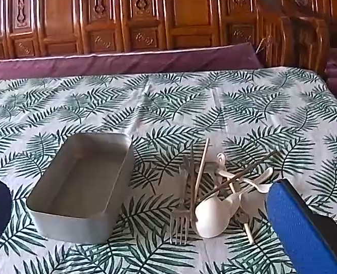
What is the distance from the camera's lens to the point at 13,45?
5.282 ft

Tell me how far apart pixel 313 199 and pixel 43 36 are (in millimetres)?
1586

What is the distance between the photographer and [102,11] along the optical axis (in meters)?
1.496

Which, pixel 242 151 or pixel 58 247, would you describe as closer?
pixel 58 247

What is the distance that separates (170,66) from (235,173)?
842mm

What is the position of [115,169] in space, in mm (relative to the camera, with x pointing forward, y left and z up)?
(551, 93, -59)

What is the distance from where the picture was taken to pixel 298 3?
1.368 m

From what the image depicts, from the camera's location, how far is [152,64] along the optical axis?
1331 millimetres

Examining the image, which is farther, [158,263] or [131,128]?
[131,128]

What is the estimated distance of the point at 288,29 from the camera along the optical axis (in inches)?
35.69

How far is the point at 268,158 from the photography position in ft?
1.812

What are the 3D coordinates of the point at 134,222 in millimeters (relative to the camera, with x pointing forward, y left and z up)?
(447, 48, -125)

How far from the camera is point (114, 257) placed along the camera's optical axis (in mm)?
393

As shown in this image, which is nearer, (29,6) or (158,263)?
(158,263)

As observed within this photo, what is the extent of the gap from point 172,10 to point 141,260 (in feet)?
4.330

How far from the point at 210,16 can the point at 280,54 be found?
532 mm

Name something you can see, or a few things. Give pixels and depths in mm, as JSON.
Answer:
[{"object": "utensils", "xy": [216, 190], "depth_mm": 464}]

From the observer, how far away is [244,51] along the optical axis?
1.372 meters
